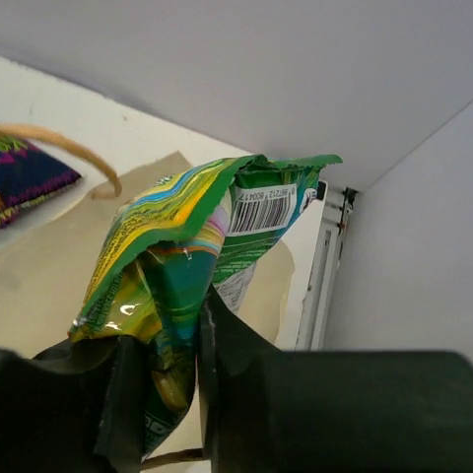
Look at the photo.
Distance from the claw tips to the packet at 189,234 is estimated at 5.3 cm.
